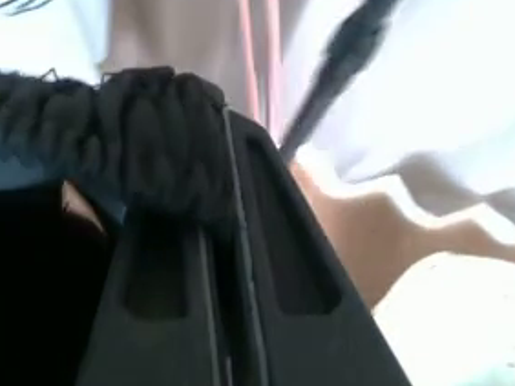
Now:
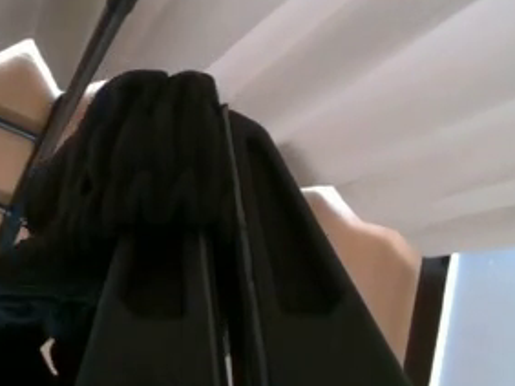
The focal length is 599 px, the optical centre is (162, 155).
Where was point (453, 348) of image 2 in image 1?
out of view
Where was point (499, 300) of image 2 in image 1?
out of view
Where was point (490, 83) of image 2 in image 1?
out of view
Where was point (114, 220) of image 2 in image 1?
on the gripper
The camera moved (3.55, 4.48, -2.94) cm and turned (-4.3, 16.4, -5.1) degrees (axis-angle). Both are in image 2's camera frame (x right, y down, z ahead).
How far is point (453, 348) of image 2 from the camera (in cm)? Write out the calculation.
Match in image 1: out of view, so can't triangulate
Depth: about 131.0 cm
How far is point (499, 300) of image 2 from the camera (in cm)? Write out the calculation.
Match in image 1: out of view, so can't triangulate
Depth: about 124.6 cm
